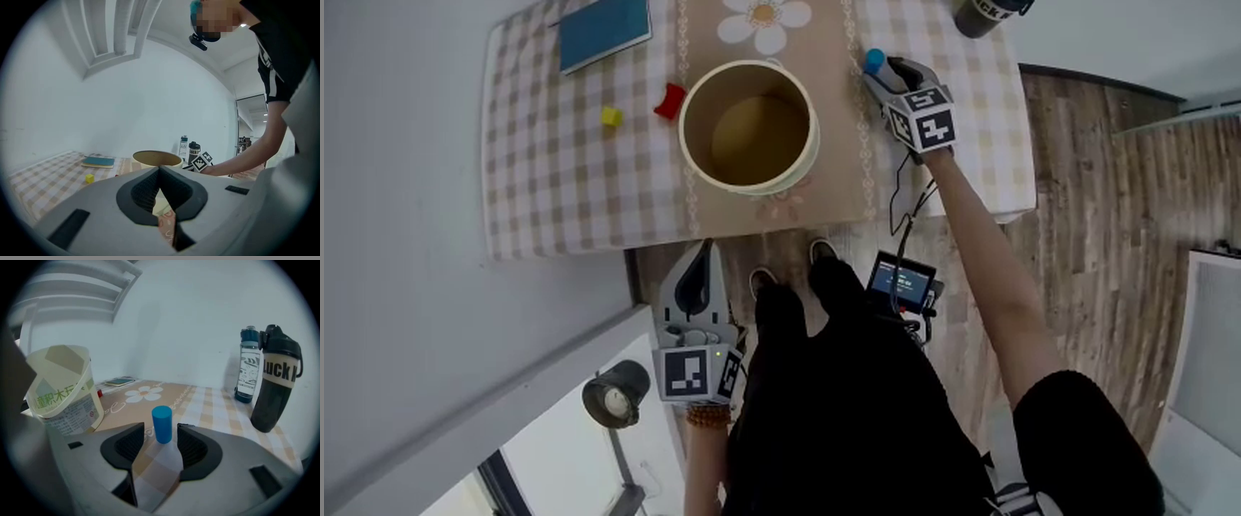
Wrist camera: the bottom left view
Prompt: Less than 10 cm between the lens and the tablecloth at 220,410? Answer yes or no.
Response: No.

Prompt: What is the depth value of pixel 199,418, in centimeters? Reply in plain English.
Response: Relative to the camera, pixel 199,418 sits at a depth of 15.8 cm.

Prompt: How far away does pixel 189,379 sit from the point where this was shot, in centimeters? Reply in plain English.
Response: The camera sees pixel 189,379 at a depth of 40.1 cm.

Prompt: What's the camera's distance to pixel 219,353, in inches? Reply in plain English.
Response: Looking through the camera, pixel 219,353 is about 11.0 in away.

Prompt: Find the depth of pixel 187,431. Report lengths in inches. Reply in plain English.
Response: Along the camera's viewing axis, pixel 187,431 is 2.7 in out.

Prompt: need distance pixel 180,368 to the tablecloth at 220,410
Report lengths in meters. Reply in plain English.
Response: Between pixel 180,368 and the tablecloth at 220,410, the distance is 0.299 m.

